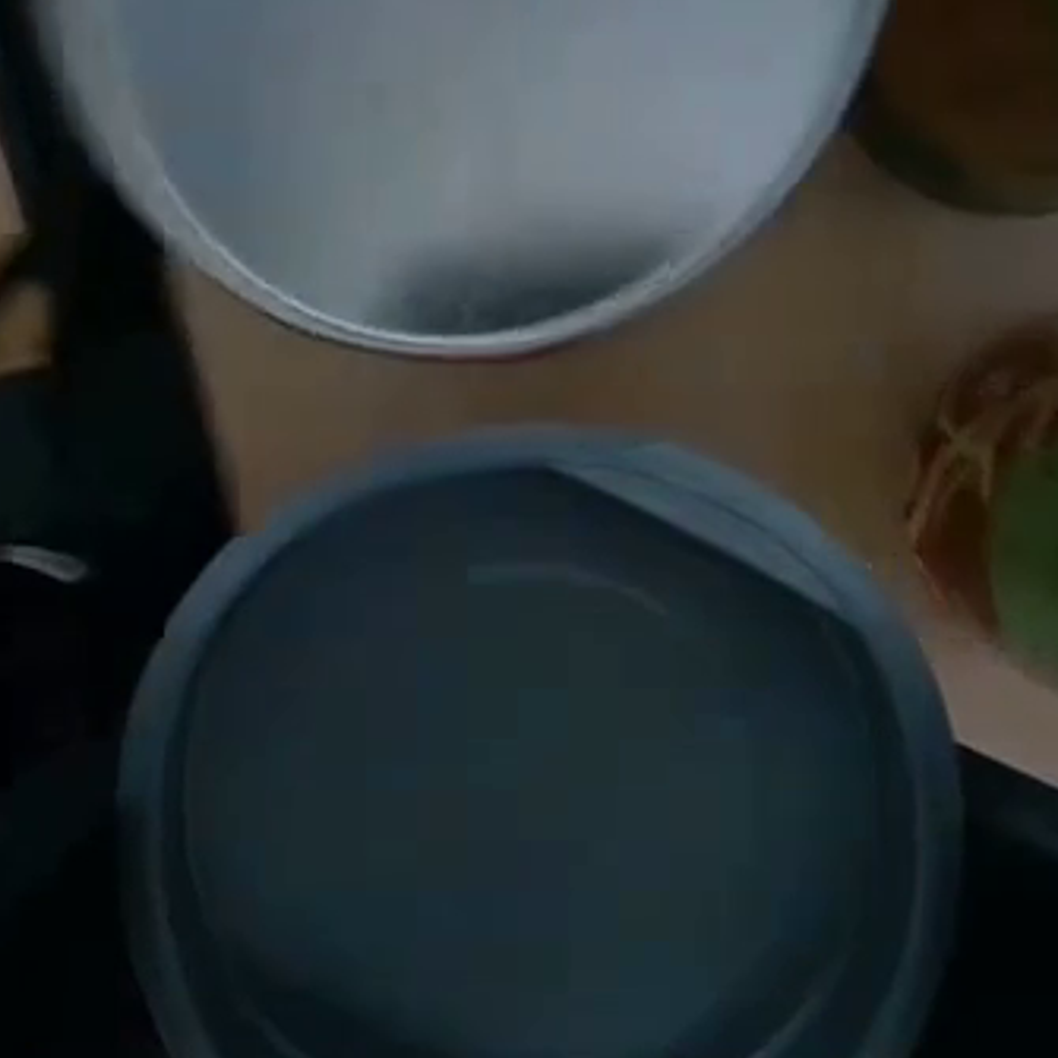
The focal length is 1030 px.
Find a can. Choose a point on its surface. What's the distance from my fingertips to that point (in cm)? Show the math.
Where the fingertips would meet: pixel (518, 739), depth ≈ 11.0 cm
Can: pixel (535, 784), depth ≈ 8.9 cm
Ahead = object depth − fingertip depth = 8.9 − 11.0 = -2.1 cm
Right of the fingertips ≈ 0.0 cm
Down from the fingertips ≈ 0.0 cm
Total distance = √(ahead² + right² + down²) = √((-2.1)² + 0.0² + 0.0²) = 2.1 cm
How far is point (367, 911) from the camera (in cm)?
9.0
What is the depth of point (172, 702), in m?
0.081
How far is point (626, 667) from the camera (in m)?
0.087
